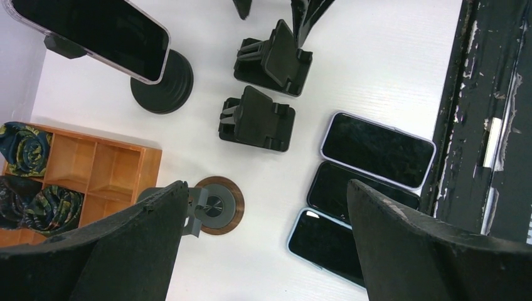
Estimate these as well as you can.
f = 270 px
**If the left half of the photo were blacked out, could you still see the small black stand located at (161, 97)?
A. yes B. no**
B.

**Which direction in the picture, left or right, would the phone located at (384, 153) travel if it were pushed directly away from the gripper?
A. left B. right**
B.

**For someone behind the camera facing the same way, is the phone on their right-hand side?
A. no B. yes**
B.

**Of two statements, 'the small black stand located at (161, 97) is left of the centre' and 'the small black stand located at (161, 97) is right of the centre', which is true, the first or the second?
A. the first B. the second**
A.

